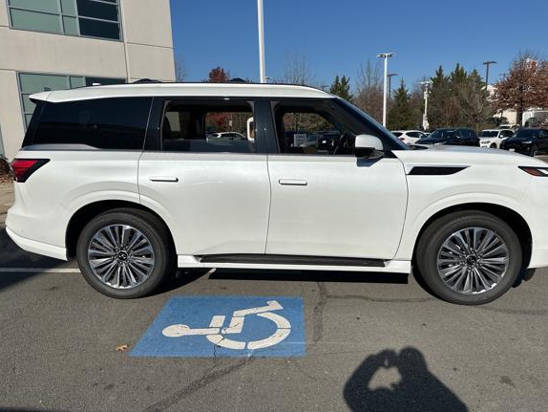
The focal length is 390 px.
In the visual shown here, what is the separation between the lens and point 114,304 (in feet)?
12.6

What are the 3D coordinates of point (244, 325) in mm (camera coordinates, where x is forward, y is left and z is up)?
(3350, 250, -1030)

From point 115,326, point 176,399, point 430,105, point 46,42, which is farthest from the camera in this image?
point 430,105

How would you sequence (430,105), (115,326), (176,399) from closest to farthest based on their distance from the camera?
(176,399) → (115,326) → (430,105)

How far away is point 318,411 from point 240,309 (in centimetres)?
144

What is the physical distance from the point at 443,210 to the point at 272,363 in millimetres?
2077

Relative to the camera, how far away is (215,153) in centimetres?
365

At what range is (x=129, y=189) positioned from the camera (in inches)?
145

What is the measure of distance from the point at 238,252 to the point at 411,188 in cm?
170

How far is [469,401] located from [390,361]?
1.88 feet

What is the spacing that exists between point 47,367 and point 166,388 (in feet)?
3.15

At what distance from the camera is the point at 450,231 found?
354 cm

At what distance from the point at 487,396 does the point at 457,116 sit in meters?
46.0

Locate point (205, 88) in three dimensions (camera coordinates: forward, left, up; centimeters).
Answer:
(382, 66, 113)

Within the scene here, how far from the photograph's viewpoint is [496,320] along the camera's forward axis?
11.1 ft

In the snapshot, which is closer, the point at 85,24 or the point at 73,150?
the point at 73,150

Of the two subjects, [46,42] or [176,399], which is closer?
[176,399]

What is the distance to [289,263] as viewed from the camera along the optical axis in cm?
367

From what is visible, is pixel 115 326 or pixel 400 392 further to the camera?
pixel 115 326

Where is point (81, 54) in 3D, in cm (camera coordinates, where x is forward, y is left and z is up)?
(1493, 720, 568)

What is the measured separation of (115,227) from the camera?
383cm

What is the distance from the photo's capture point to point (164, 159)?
3.65 m

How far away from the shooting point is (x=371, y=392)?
2498 millimetres
